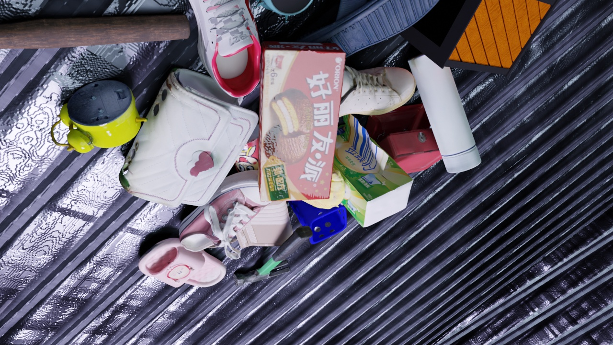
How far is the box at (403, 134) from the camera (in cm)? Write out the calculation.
Edges: (392, 111), (414, 172)
Physical size parallel to the image plane ≈ 13.6 cm
Size in pixels = √((414 - 392)² + (172 - 111)²) = 65 px
Focal length ≈ 440 px
Distance = focal length × physical size / size in pixels = 440 × 13.6 / 65 = 92.1 cm
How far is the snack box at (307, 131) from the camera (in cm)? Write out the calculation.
Edges: (304, 42), (296, 200)
Physical size parallel to the image plane ≈ 23.7 cm
Size in pixels = √((304 - 296)² + (200 - 42)²) = 158 px
Distance = focal length × physical size / size in pixels = 440 × 23.7 / 158 = 66.0 cm
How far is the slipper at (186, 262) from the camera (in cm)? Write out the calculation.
Edges: (149, 249), (218, 282)
Physical size parallel to the image plane ≈ 15.7 cm
Size in pixels = √((218 - 149)² + (282 - 249)²) = 76 px
Distance = focal length × physical size / size in pixels = 440 × 15.7 / 76 = 90.9 cm
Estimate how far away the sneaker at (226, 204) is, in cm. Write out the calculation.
Edges: (245, 171), (202, 250)
Physical size parallel to the image plane ≈ 15.8 cm
Size in pixels = √((245 - 202)² + (250 - 171)²) = 90 px
Distance = focal length × physical size / size in pixels = 440 × 15.8 / 90 = 77.2 cm
